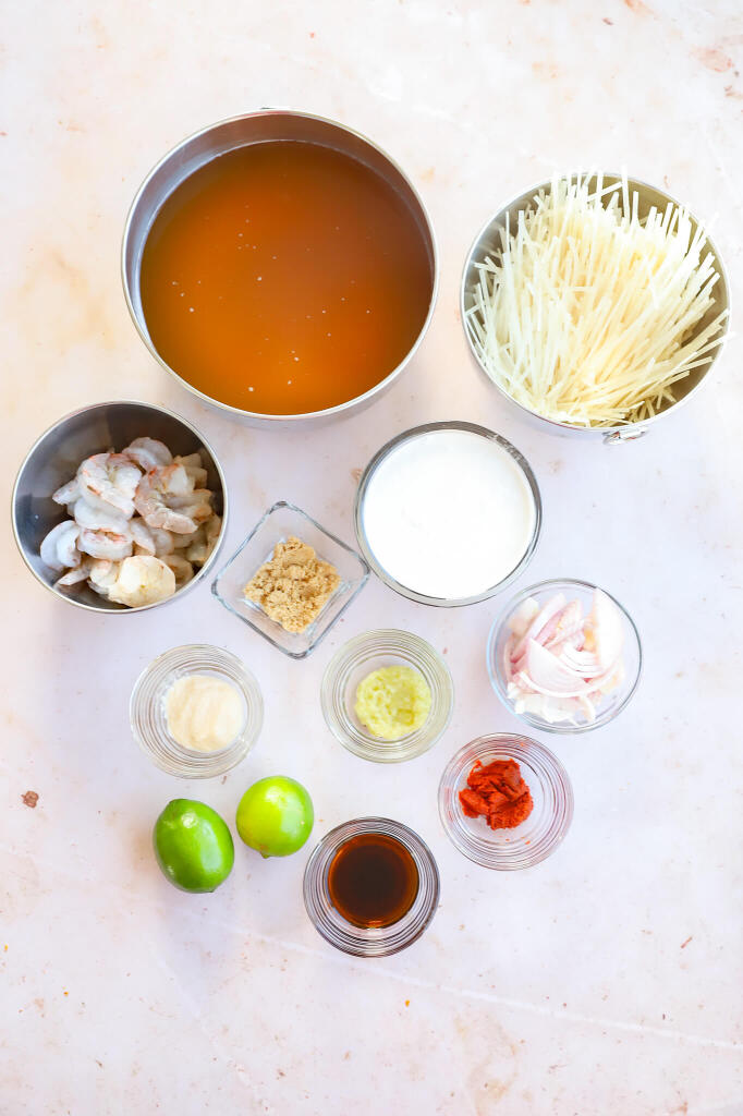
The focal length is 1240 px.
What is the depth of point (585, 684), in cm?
78.1
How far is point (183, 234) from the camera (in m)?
0.716
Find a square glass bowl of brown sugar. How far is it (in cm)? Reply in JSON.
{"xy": [292, 582], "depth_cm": 78.2}
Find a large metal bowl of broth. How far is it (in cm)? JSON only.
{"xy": [280, 268], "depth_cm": 71.7}
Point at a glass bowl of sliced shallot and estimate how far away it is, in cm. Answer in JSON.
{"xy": [564, 656], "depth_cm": 78.2}
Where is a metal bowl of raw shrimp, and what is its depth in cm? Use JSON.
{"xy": [64, 465], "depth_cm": 77.0}
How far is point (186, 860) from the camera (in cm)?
75.9
